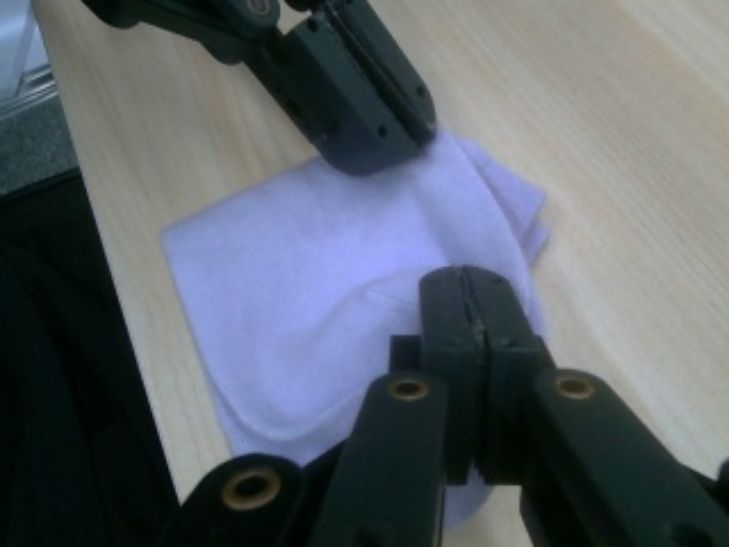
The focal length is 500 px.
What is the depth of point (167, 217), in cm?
15.1
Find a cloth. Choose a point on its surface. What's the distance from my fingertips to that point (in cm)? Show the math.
Where the fingertips would meet: at (452, 302), depth ~ 11.2 cm
Cloth: at (301, 258), depth ~ 12.8 cm
Forward = object depth - fingertip depth = 12.8 - 11.2 = 1.6 cm
Right of the fingertips ~ -3.8 cm
Down from the fingertips ~ -1.0 cm
Straight-line distance = sqrt(forward**2 + right**2 + down**2) = sqrt(1.6**2 + (-3.8)**2 + (-1.0)**2) = 4.2 cm
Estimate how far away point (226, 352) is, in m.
0.13
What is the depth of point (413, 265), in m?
0.11
